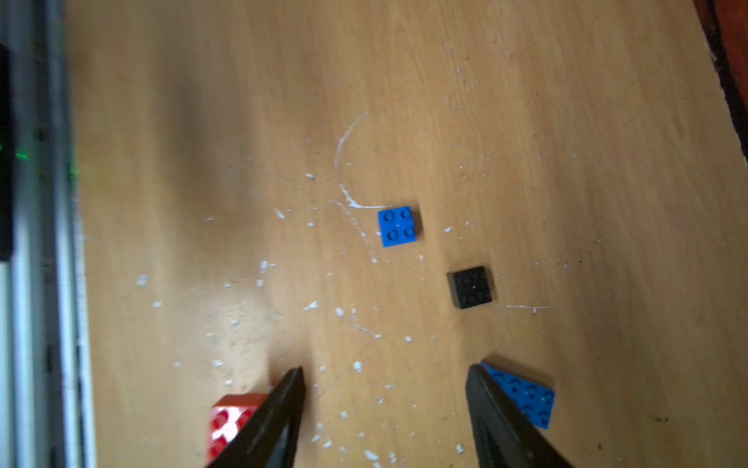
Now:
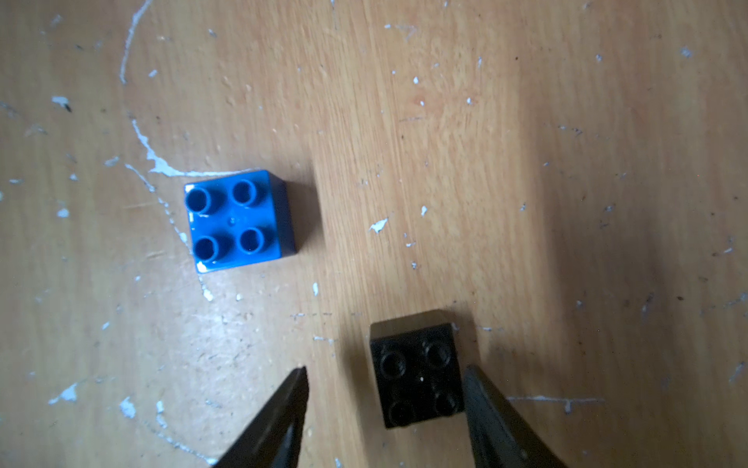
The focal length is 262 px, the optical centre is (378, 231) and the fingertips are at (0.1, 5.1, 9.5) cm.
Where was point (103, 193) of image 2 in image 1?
[327, 215]
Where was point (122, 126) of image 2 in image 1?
[335, 186]
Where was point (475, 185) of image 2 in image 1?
[488, 212]
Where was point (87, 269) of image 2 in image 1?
[321, 249]
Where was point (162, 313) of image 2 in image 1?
[354, 268]
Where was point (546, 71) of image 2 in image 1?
[516, 163]
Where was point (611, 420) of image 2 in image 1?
[554, 316]
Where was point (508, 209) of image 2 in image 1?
[503, 222]
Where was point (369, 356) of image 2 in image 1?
[445, 287]
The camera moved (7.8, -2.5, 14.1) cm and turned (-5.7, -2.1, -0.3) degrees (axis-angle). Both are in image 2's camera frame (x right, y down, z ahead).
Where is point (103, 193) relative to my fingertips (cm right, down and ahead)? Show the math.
In image 1: (327, 215)
Lens distortion: small
Without the rotation = (327, 215) rotated by (5.7, 2.1, 0.3) degrees = (337, 189)
Disparity in x = 337 - 103 = 234 px
Pixels from centre = 337 - 378 = -41 px
Depth = (focal length * move right - pixels from centre * move ahead) / disparity = (262 * 7.8 - (-41) * 14.1) / 234 = (2043.6 - (-578.1)) / 234 = 2621.7 / 234 = 11.2 cm
Right of the camera = (x - centre x) * depth / focal length = (103 - 378) * 11.2 / 262 = -11.8 cm
Down from the camera = (y - centre y) * depth / focal length = (193 - 231) * 11.2 / 262 = -1.6 cm
From the fingertips = (right, down, depth) - fingertips = (-11.8, -1.6, 11.2) - (0.1, 5.1, 9.5) = (-11.9, -6.7, 1.7) cm
If I closed now, would that point be between the fingertips? no
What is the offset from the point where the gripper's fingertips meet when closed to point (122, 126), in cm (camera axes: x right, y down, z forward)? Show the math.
In image 1: (335, 186)
Lens distortion: small
Without the rotation = (335, 186) rotated by (5.7, 2.1, 0.3) degrees = (344, 159)
Disparity in x = 344 - 122 = 222 px
Pixels from centre = 344 - 378 = -34 px
Depth = (focal length * move right - pixels from centre * move ahead) / disparity = (262 * 7.8 - (-34) * 14.1) / 222 = (2043.6 - (-479.4)) / 222 = 2523 / 222 = 11.4 cm
Right of the camera ~ -11.2 cm
Down from the camera ~ -4.3 cm
From the fingertips = (right, down, depth) - fingertips = (-11.2, -4.3, 11.4) - (0.1, 5.1, 9.5) = (-11.3, -9.4, 1.9) cm
If I closed now, would that point be between the fingertips? no
